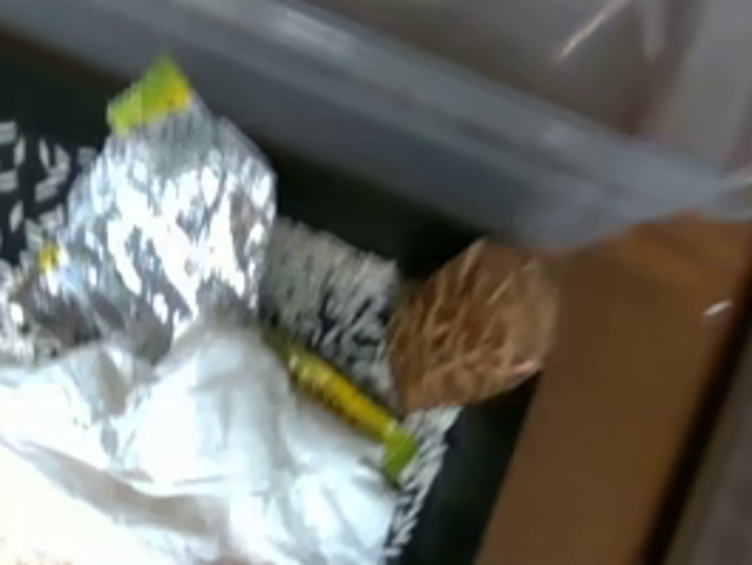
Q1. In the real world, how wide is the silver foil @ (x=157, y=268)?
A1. 6.2 cm

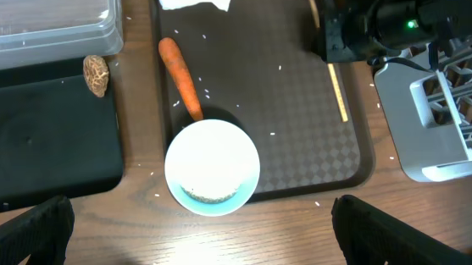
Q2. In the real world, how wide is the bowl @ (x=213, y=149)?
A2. 12.0 cm

